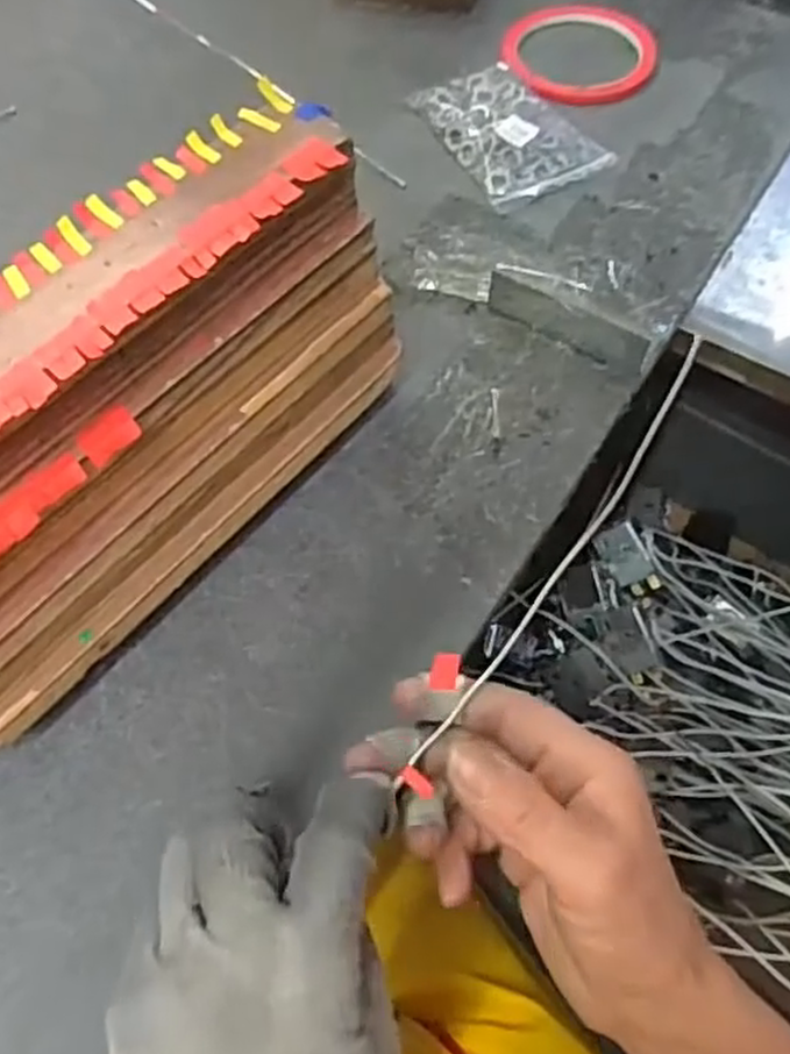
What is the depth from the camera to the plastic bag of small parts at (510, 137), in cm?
51.9
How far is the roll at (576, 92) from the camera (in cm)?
55.5
